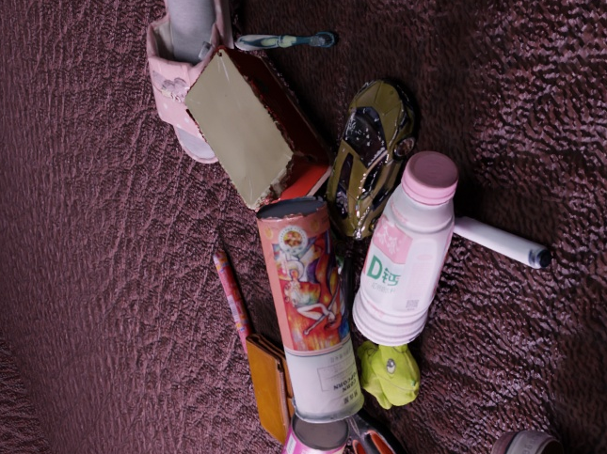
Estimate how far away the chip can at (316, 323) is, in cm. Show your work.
Opposite edges: (291, 198), (334, 421)
True size across the view ≈ 22.2 cm
Apparent size = √((334 - 291)² + (421 - 198)²) = 227 px
Focal length ≈ 860 px
Distance from the camera = focal length × true size / apparent size = 860 × 22.2 / 227 = 84.1 cm
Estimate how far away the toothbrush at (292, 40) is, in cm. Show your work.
Opposite edges: (234, 42), (337, 39)
True size across the view ≈ 10.2 cm
Apparent size = √((337 - 234)² + (42 - 39)²) = 103 px
Distance from the camera = focal length × true size / apparent size = 860 × 10.2 / 103 = 85.2 cm
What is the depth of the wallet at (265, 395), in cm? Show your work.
Opposite edges: (260, 335), (279, 443)
True size across the view ≈ 13.8 cm
Apparent size = √((279 - 260)² + (443 - 335)²) = 110 px
Distance from the camera = focal length × true size / apparent size = 860 × 13.8 / 110 = 107.9 cm
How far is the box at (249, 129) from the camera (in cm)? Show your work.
Opposite edges: (220, 48), (312, 195)
True size across the view ≈ 17.5 cm
Apparent size = √((312 - 220)² + (195 - 48)²) = 173 px
Distance from the camera = focal length × true size / apparent size = 860 × 17.5 / 173 = 87.0 cm
